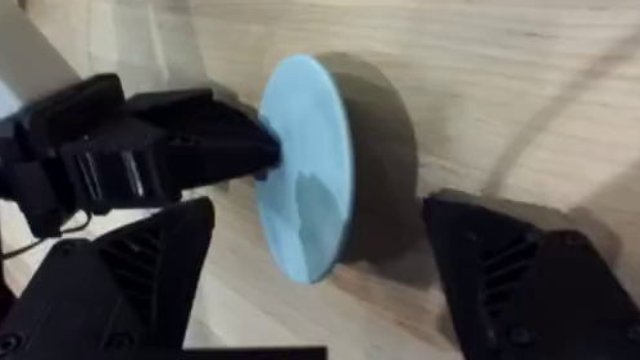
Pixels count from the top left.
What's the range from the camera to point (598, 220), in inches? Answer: Depth: 6.8 inches.
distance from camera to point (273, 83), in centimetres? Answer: The camera is 25.8 centimetres from point (273, 83).
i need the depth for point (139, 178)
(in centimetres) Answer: Point (139, 178) sits about 22.8 centimetres away.
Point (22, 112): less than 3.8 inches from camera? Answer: nope
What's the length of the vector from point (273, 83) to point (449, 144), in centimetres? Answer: Roughly 10.4 centimetres.
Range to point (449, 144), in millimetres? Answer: The depth is 207 millimetres.
